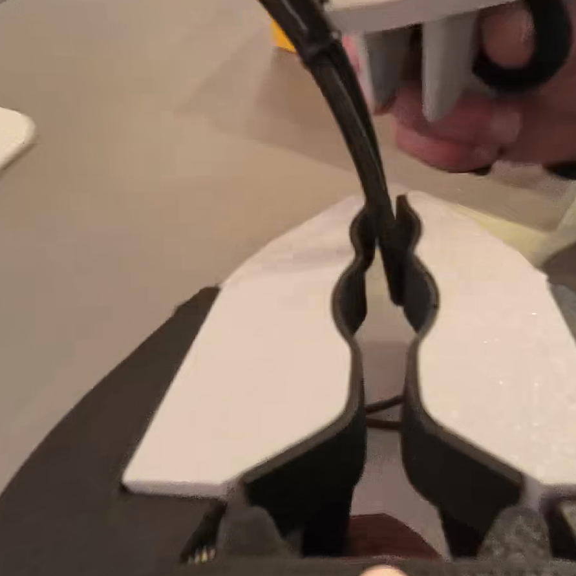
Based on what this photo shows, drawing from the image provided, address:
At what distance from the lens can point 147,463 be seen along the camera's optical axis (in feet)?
0.237

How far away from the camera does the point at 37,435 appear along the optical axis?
0.871 feet

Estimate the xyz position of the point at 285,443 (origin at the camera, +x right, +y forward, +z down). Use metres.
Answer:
(0.001, 0.071, 0.020)

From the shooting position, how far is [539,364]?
74 millimetres

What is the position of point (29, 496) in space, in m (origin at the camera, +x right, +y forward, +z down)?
(-0.029, 0.071, 0.024)

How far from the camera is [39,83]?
427mm

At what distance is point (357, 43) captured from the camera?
0.144 metres

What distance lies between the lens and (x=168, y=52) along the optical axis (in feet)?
1.483

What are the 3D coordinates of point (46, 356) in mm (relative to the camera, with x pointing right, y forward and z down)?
(-112, 288, 31)

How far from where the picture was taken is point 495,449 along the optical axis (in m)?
0.065

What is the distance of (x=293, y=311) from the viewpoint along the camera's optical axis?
0.299 feet

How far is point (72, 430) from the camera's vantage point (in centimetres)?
7.8
